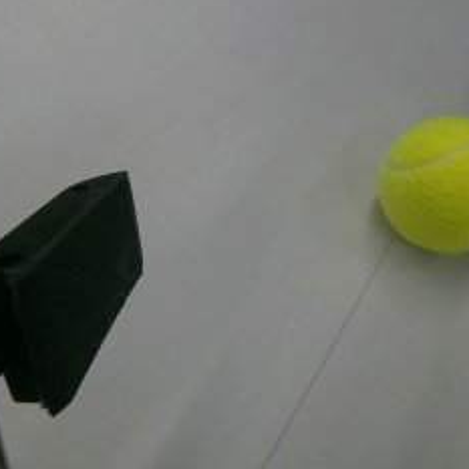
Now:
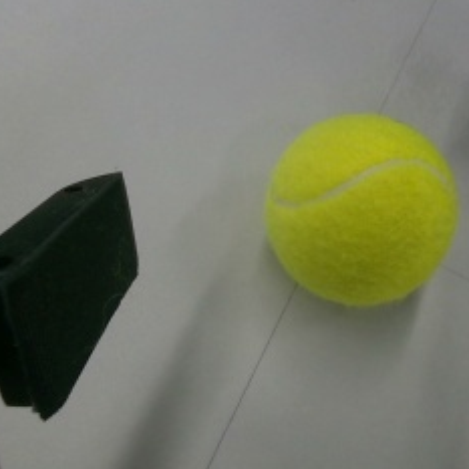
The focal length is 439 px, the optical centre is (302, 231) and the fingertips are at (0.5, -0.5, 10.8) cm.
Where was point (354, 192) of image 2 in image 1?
[453, 160]
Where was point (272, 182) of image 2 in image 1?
[389, 158]
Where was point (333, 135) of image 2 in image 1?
[438, 126]
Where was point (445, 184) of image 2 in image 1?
out of view
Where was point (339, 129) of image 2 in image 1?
[442, 122]
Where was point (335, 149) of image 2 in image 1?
[440, 134]
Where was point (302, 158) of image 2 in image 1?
[415, 139]
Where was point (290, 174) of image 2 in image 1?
[406, 150]
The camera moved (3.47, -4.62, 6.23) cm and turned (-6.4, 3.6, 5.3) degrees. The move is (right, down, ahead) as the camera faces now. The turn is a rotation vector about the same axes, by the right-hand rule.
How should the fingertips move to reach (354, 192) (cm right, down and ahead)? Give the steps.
Match in image 1: (453, 160)
Lens distortion: small
With the camera's turn undone = (453, 160) rotated by (6.4, -3.6, -5.3) degrees = (417, 98)
Disparity in y = 98 - 192 = -94 px
Pixels from centre = 98 - 231 = -133 px
Depth = (focal length * move down - pixels from centre * move ahead) / disparity = (439 * (-4.62) - (-133) * 6.23) / (-94) = (-2028.18 - (-828.59)) / (-94) = -1199.59 / (-94) = 12.8 cm
Right of the camera = (x - centre x) * depth / focal length = (354 - 302) * 12.8 / 439 = 1.5 cm
Down from the camera = (y - centre y) * depth / focal length = (192 - 231) * 12.8 / 439 = -1.1 cm
From the fingertips = (right, down, depth) - fingertips = (1.5, -1.1, 12.8) - (0.5, -0.5, 10.8) = (1.0, -0.6, 2.0) cm
Between the fingers? no
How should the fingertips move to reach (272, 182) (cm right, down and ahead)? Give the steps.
Match in image 1: (389, 158)
Lens distortion: small
With the camera's turn undone = (389, 158) rotated by (6.4, -3.6, -5.3) degrees = (353, 101)
Disparity in x = 353 - 272 = 81 px
Pixels from centre = 353 - 302 = 51 px
Depth = (focal length * move right - pixels from centre * move ahead) / disparity = (439 * 3.47 - 51 * 6.23) / 81 = (1523.33 - 317.73) / 81 = 1205.6 / 81 = 14.9 cm
Right of the camera = (x - centre x) * depth / focal length = (272 - 302) * 14.9 / 439 = -1.0 cm
Down from the camera = (y - centre y) * depth / focal length = (182 - 231) * 14.9 / 439 = -1.7 cm
From the fingertips = (right, down, depth) - fingertips = (-1.0, -1.7, 14.9) - (0.5, -0.5, 10.8) = (-1.5, -1.2, 4.1) cm
Between the fingers? no
